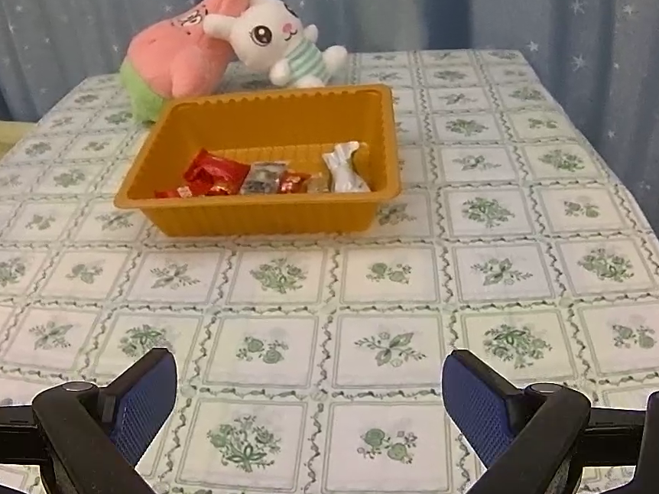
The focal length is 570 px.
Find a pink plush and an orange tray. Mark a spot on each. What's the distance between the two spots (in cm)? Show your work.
Pink plush: pixel (173, 57), depth: about 73.1 cm
Orange tray: pixel (296, 126), depth: about 68.1 cm
Difference across the image: about 19.8 cm
Depth difference = 73.1 - 68.1 = 5.0 cm
Distance = sqrt(difference across the image^2 + depth difference^2) = sqrt(19.8^2 + 5.0^2) = 20.4 cm
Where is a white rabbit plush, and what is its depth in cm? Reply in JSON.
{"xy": [266, 37], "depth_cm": 74.5}
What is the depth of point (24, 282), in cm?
54.6
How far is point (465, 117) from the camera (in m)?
0.721
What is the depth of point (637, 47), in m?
0.854
